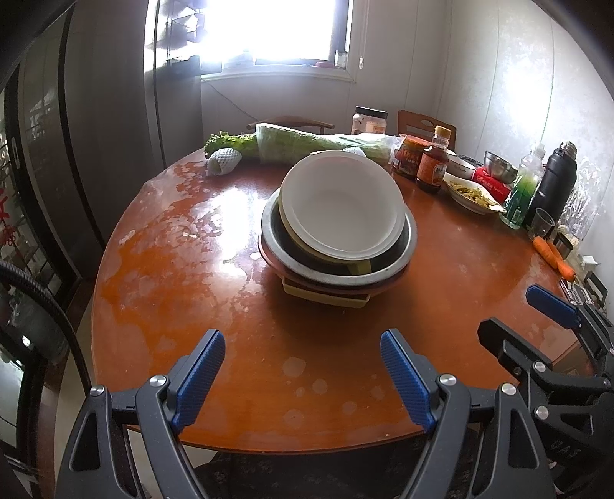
Input: So how far is the spot at pixel (x=232, y=266) from the spot at pixel (x=249, y=79)? I need it in cm.
Output: 133.8
Input: i need the depth for the spot at pixel (x=408, y=357)
I need it in cm.
Output: 8.6
Input: Determine whether the spot at pixel (x=253, y=331) is located at a distance greater than 15 cm from the camera. (Y/N)
Output: Y
Input: I want to know how far the spot at pixel (x=209, y=81) is from the spot at pixel (x=408, y=357). I need it in cm.
Output: 152.9
